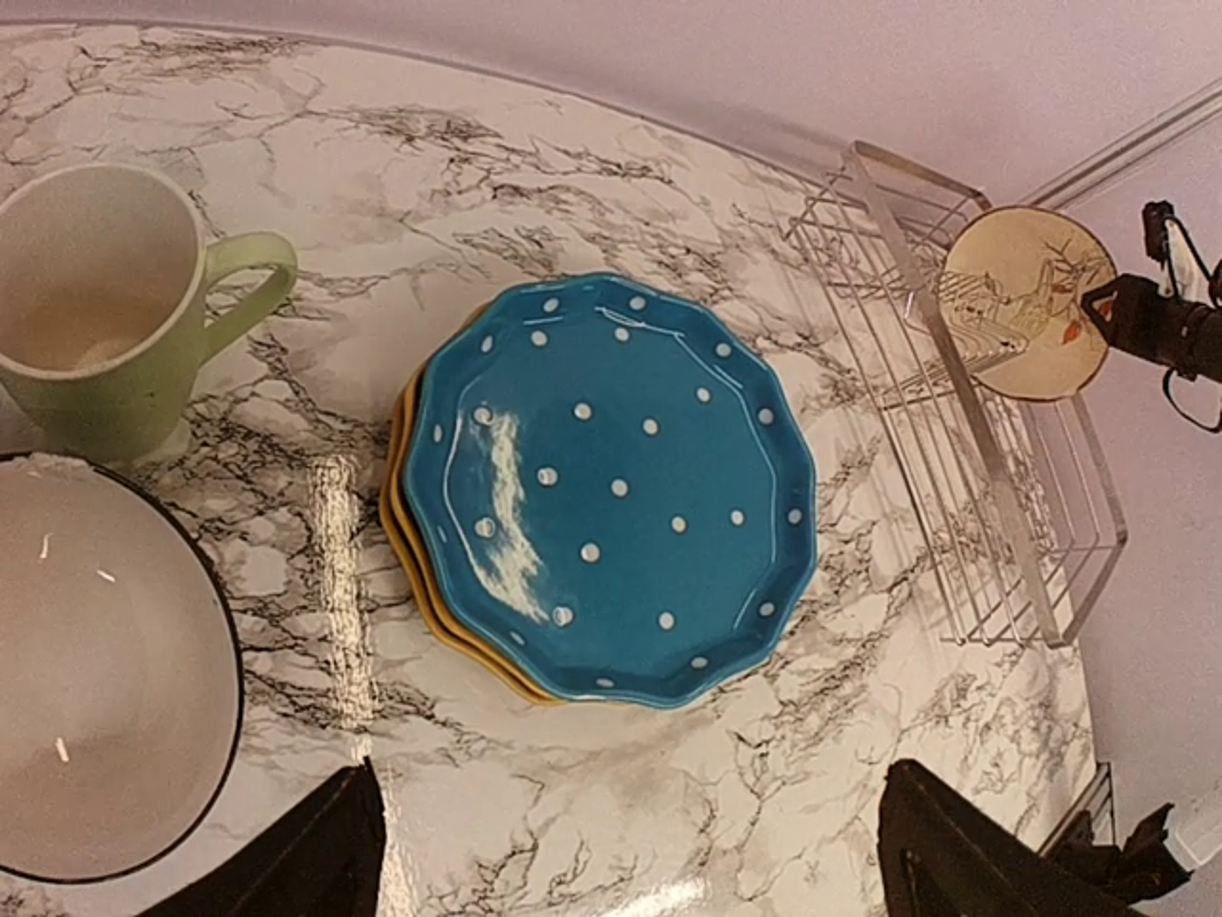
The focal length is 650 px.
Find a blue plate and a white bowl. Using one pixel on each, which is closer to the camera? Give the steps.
Blue plate: at (608, 469), depth: about 28.6 cm
White bowl: at (121, 663), depth: about 18.9 cm
Compare the depths: 18.9 < 28.6
Closer: white bowl
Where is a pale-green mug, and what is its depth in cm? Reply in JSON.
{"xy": [107, 266], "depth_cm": 17.8}
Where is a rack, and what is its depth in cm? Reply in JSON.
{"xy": [1007, 482], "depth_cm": 37.9}
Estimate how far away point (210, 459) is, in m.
0.23
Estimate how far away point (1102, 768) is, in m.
0.60
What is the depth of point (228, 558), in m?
0.23
